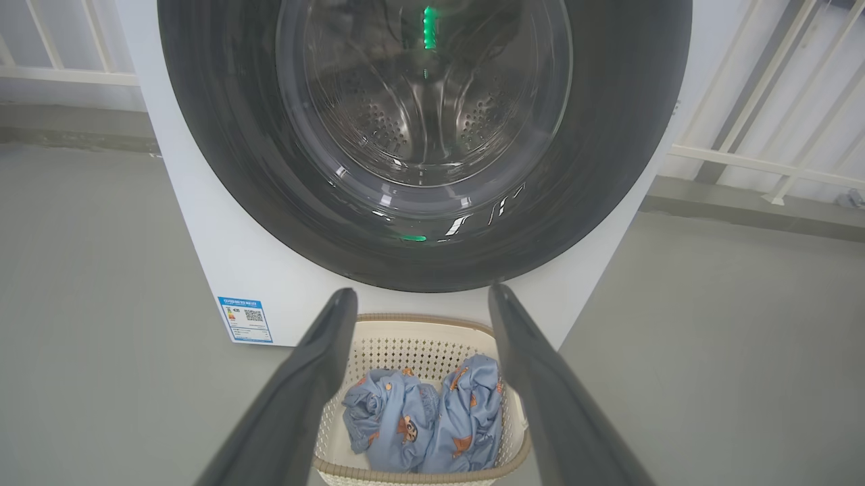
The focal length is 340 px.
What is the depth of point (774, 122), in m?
1.213
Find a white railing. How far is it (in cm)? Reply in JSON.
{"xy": [55, 73], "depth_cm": 96.7}
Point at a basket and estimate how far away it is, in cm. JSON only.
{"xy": [424, 343], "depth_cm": 54.5}
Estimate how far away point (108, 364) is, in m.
0.526
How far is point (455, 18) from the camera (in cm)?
33.2
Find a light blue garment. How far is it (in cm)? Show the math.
Location: (467, 439)
Opposite edges: (439, 410), (502, 427)
Apparent size = sqrt((502 - 439)^2 + (427 - 410)^2) = 65 px
True size: about 8.5 cm
Depth = focal length * true size / apparent size = 340 * 8.5 / 65 = 44.5 cm
